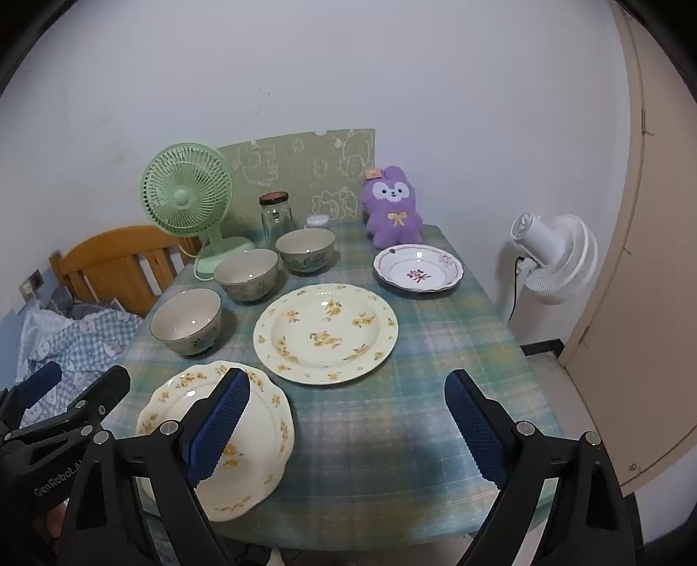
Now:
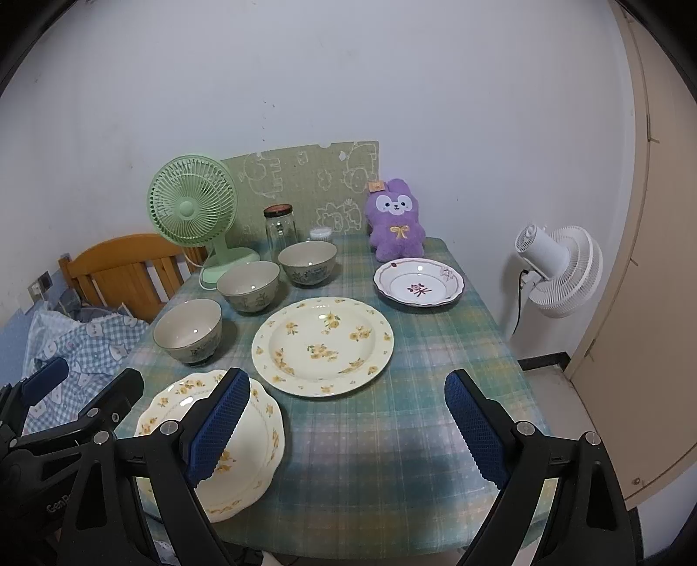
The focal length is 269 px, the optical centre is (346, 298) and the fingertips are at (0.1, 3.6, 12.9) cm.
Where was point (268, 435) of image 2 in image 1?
[275, 426]
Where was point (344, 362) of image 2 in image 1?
[348, 349]
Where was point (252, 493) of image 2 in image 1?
[263, 488]
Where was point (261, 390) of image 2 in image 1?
[266, 380]
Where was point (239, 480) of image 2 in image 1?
[249, 476]
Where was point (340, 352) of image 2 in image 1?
[343, 339]
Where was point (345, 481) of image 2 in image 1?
[357, 470]
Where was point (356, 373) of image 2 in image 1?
[362, 360]
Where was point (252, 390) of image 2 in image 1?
[256, 382]
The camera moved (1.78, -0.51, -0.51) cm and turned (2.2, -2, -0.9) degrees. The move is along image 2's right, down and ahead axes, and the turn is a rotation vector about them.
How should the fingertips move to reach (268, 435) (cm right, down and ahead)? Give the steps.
Same point in image 1: (275, 426)
Lens distortion: too large to triangulate
Depth ≈ 26.9 cm
Right of the camera ≈ -8.9 cm
Down from the camera ≈ 15.6 cm
Offset = (right, down, depth) - fingertips = (-8.9, 15.6, 26.9) - (0.1, 3.6, 12.9) = (-9.0, 12.0, 14.0) cm
Is that point where the fingertips would close? no
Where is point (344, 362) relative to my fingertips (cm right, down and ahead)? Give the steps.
Same point in image 1: (348, 349)
Lens distortion: small
Corrected for the turn = (348, 349) rotated by (-2.2, 2, 0.9) degrees = (357, 360)
Parallax in x = 357 - 344 = 13 px
Pixels from centre = 357 - 346 = 11 px
Depth = (focal length · move right - pixels from centre · move ahead) / parallax = (269 · 1.78 - 11 · (-0.51)) / 13 = (478.82 - (-5.61)) / 13 = 484.43 / 13 = 37.3 cm
Right of the camera ≈ -0.3 cm
Down from the camera ≈ 9.1 cm
Offset = (right, down, depth) - fingertips = (-0.3, 9.1, 37.3) - (0.1, 3.6, 12.9) = (-0.4, 5.5, 24.4) cm
Is that point where the fingertips would close? no
